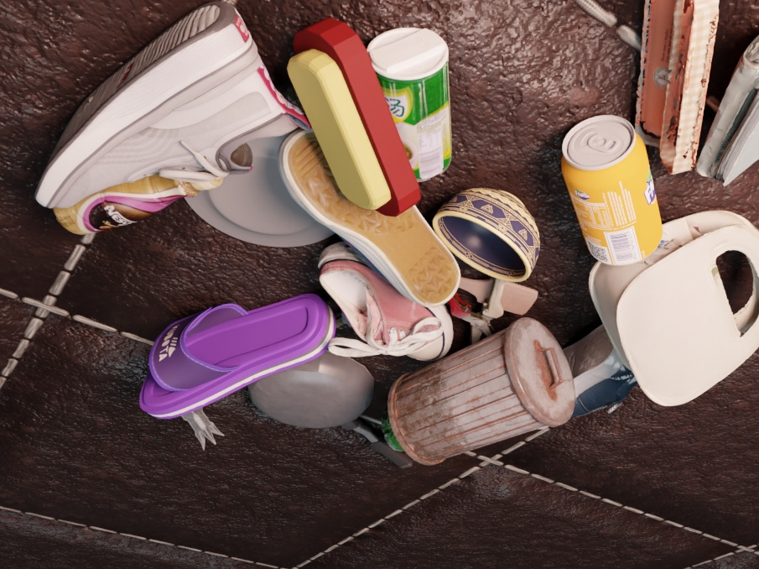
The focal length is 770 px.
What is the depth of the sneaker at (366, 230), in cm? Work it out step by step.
Edge pixels: (283, 143), (456, 292)
Real span parallel to the image plane ≈ 23.0 cm
Apparent span = √((456 - 283)² + (292 - 143)²) = 228 px
Distance = focal length × real span / apparent span = 770 × 23.0 / 228 = 77.7 cm
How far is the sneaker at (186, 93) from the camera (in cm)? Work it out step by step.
Edge pixels: (36, 201), (256, 46)
Real span parallel to the image plane ≈ 23.6 cm
Apparent span = √((256 - 36)² + (201 - 46)²) = 269 px
Distance = focal length × real span / apparent span = 770 × 23.6 / 269 = 67.6 cm
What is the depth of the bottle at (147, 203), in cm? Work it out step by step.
Edge pixels: (64, 228), (221, 176)
Real span parallel to the image plane ≈ 16.1 cm
Apparent span = √((221 - 64)² + (228 - 176)²) = 165 px
Distance = focal length × real span / apparent span = 770 × 16.1 / 165 = 75.1 cm
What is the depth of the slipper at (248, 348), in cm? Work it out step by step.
Edge pixels: (139, 400), (333, 315)
Real span parallel to the image plane ≈ 25.3 cm
Apparent span = √((333 - 139)² + (400 - 315)²) = 212 px
Distance = focal length × real span / apparent span = 770 × 25.3 / 212 = 91.9 cm
